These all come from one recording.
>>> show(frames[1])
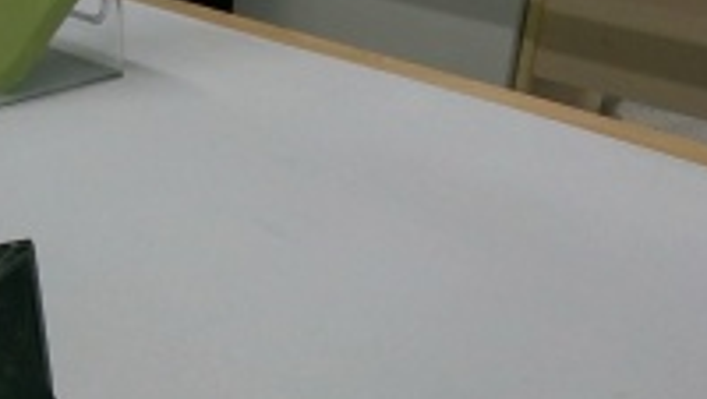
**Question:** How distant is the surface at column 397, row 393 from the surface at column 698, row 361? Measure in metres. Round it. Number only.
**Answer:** 0.11

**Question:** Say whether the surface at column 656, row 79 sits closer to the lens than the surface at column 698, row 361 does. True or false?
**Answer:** False

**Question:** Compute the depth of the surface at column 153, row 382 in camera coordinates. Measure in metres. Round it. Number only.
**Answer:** 0.23

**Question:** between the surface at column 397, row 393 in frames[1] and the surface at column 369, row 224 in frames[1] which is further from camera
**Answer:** surface at column 369, row 224 in frames[1]

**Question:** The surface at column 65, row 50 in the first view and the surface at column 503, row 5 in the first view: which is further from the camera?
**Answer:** surface at column 503, row 5 in the first view

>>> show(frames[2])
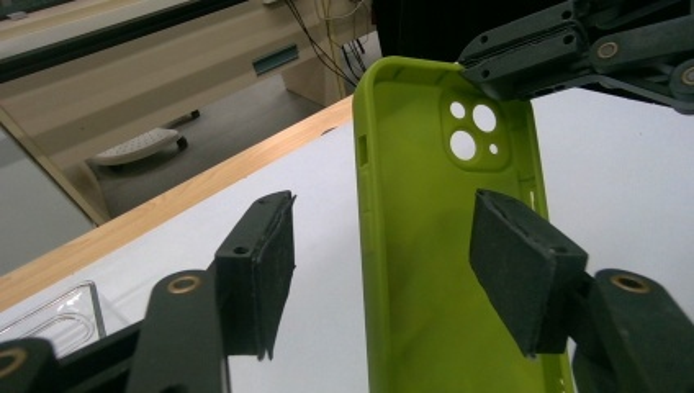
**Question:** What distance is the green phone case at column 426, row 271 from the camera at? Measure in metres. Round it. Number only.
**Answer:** 0.13

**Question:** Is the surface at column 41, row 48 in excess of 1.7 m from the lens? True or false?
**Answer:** False

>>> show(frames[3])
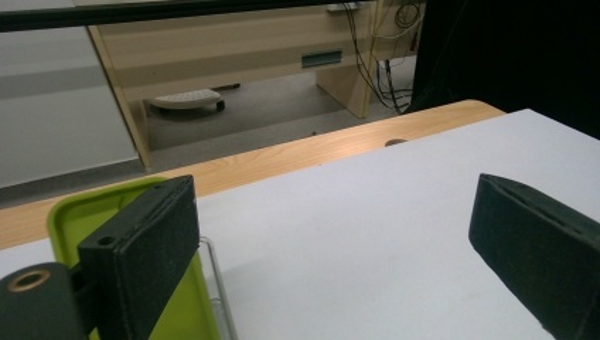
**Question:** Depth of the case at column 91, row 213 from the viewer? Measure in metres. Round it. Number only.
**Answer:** 0.19

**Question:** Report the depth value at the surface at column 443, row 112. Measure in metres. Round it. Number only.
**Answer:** 0.55

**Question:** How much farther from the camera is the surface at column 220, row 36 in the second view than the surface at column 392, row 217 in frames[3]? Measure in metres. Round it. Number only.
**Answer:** 0.99

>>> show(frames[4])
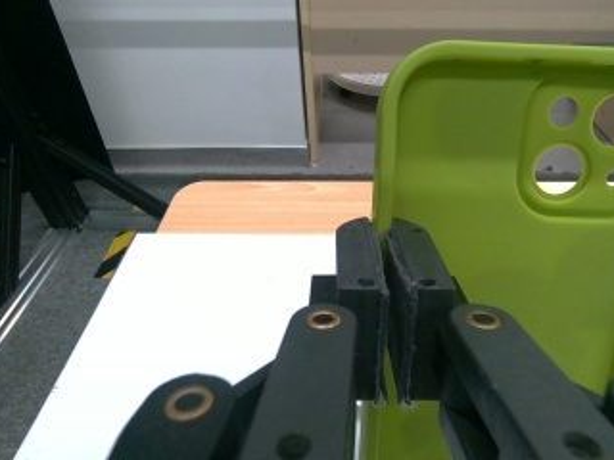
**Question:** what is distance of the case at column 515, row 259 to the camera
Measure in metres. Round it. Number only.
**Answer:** 0.10

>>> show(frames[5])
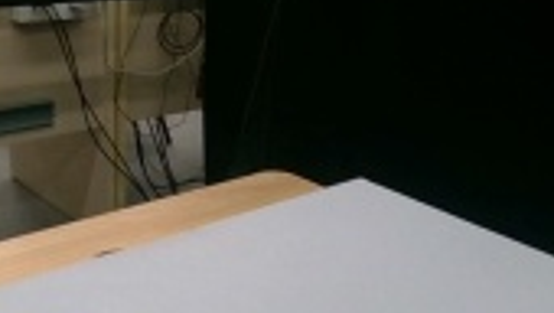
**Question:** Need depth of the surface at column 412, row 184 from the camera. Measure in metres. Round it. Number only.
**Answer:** 1.39

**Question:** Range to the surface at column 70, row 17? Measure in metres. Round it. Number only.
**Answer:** 1.54

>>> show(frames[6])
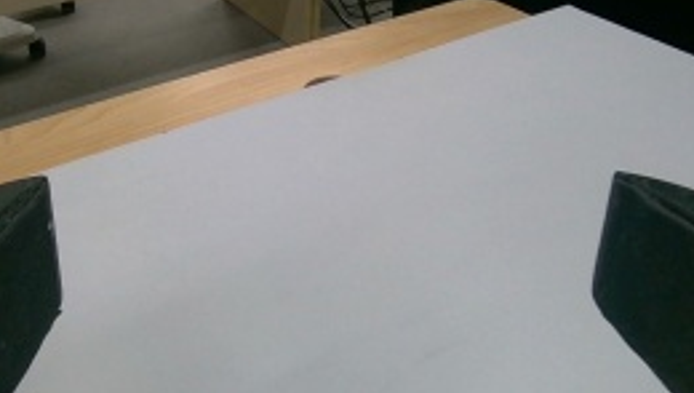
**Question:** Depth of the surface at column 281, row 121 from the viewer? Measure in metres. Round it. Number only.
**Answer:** 0.39

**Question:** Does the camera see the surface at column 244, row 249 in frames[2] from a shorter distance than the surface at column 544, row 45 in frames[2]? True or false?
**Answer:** True

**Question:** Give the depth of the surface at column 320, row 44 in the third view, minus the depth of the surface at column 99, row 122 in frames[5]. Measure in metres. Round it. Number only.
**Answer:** -0.24

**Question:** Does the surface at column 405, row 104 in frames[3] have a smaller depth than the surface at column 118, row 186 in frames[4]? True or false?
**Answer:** False

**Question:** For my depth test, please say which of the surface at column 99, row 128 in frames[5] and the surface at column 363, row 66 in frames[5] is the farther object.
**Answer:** surface at column 99, row 128 in frames[5]

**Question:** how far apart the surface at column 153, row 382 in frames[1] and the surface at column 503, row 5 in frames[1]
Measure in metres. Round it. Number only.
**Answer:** 1.43

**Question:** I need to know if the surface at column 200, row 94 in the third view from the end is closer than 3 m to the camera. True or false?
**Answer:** True

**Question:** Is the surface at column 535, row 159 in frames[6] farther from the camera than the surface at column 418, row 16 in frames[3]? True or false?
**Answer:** False

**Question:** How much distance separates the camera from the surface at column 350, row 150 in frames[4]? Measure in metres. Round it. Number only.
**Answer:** 1.56

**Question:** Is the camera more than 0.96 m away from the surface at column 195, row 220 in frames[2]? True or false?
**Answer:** False

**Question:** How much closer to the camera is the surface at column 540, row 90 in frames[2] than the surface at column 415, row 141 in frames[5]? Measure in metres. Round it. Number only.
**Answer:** 1.25

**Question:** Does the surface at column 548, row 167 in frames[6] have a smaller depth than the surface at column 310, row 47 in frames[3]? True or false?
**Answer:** True

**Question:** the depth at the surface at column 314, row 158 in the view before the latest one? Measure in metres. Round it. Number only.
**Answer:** 1.61

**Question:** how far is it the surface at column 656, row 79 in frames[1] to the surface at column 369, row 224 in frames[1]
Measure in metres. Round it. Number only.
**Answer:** 1.28

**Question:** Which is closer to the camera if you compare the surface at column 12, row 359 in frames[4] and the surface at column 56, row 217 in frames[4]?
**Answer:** surface at column 12, row 359 in frames[4]

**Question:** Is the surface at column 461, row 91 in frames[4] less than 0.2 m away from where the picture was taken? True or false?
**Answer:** True

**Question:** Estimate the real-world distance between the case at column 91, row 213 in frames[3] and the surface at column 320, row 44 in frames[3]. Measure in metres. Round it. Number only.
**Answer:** 1.40

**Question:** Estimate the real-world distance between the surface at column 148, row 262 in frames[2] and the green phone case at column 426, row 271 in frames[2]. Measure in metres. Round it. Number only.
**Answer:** 0.32

